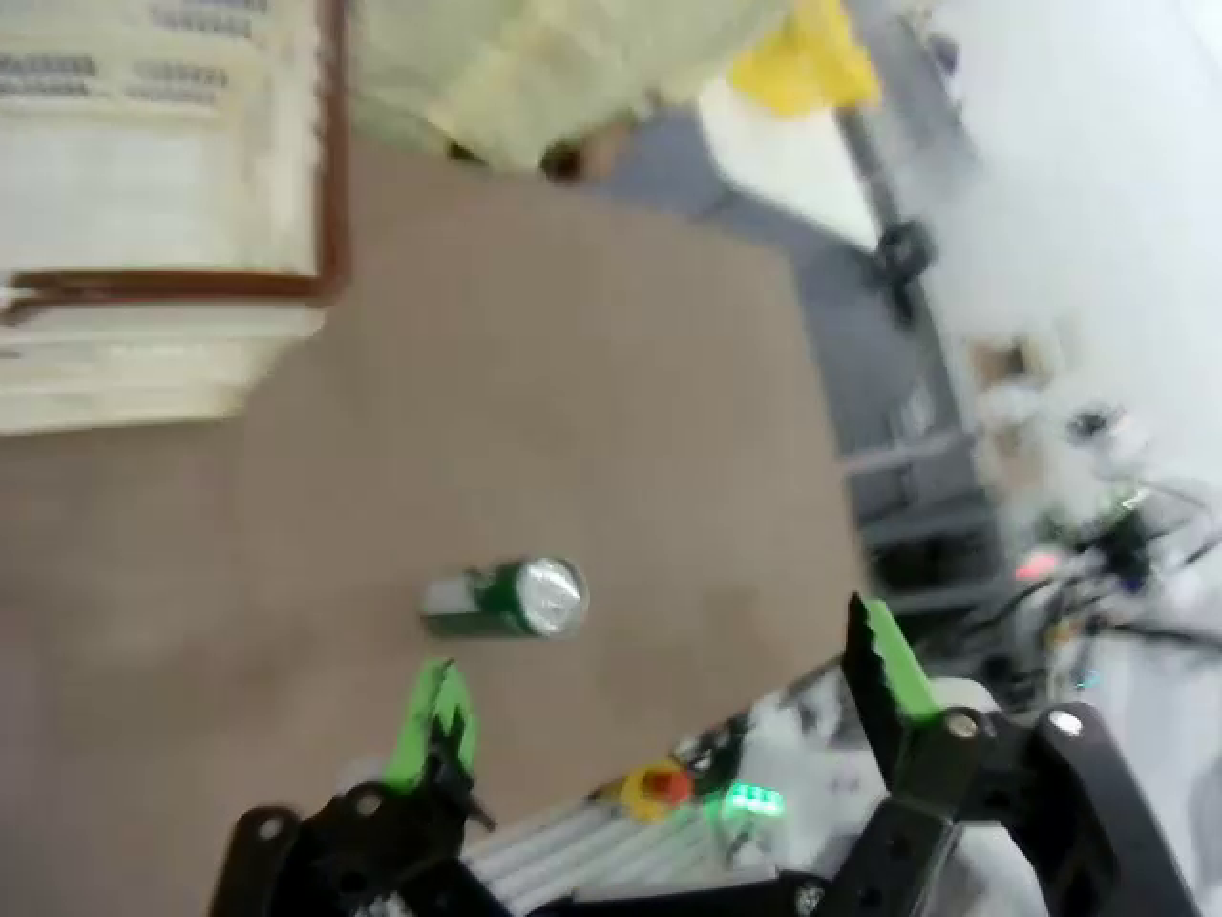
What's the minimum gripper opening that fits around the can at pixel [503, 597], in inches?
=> 1.9 inches or so.
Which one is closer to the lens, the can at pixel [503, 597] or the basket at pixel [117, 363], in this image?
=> The basket, I think.
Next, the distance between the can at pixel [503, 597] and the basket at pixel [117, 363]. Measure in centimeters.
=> roughly 25.6 centimeters
